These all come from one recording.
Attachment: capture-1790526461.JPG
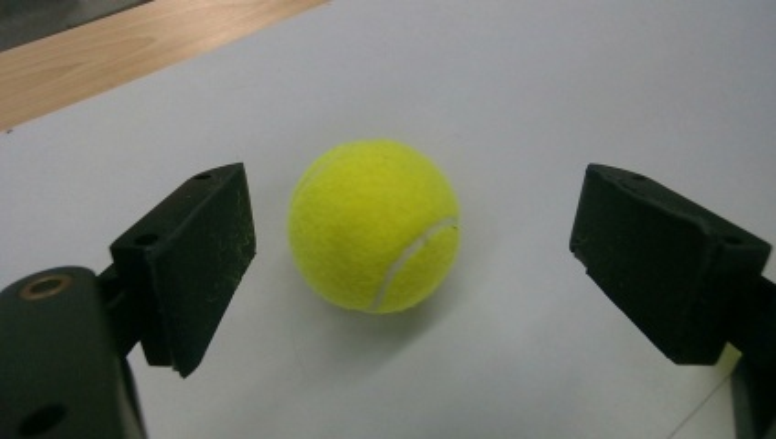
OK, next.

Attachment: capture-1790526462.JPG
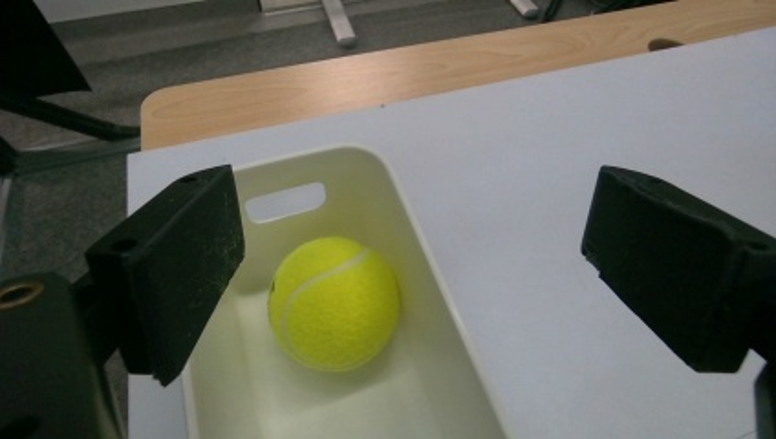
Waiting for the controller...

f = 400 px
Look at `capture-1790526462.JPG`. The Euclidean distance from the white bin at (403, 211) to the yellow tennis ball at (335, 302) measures 5.5 cm.
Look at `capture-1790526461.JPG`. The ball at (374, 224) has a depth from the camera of 12.4 cm.
